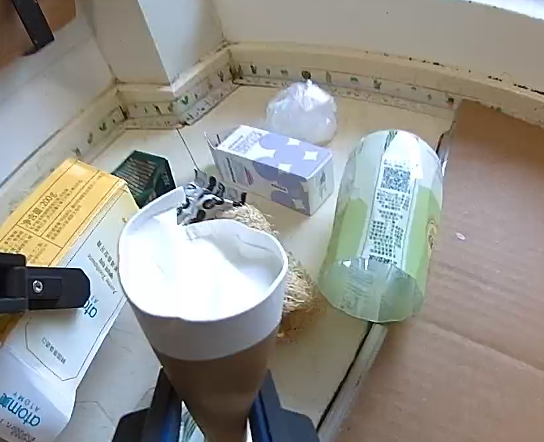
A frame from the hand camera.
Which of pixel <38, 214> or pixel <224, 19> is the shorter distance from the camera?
pixel <38, 214>
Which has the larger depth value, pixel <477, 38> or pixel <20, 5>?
pixel <477, 38>
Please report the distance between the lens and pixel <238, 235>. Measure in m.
0.097
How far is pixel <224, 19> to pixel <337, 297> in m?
0.358
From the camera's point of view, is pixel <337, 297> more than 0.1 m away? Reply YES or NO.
YES
